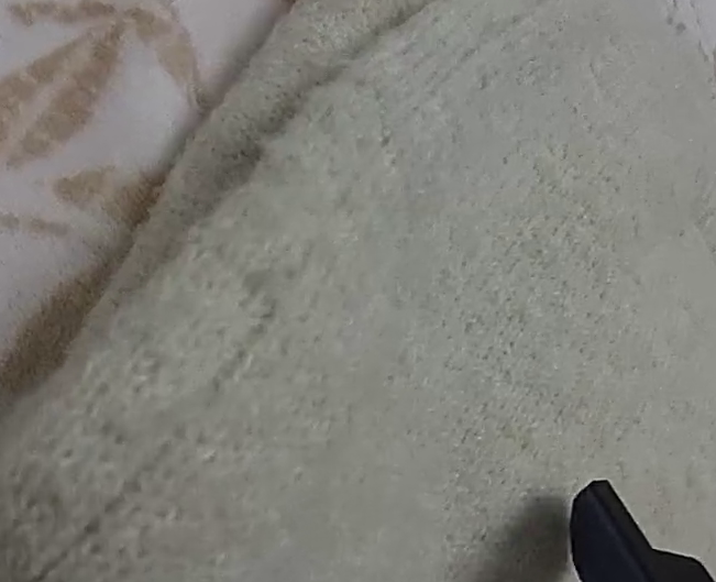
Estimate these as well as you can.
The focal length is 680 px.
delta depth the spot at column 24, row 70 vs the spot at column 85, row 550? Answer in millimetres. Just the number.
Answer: 39
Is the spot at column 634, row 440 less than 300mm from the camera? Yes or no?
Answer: yes
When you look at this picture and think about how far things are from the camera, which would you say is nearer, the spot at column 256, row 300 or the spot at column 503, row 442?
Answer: spot at column 256, row 300
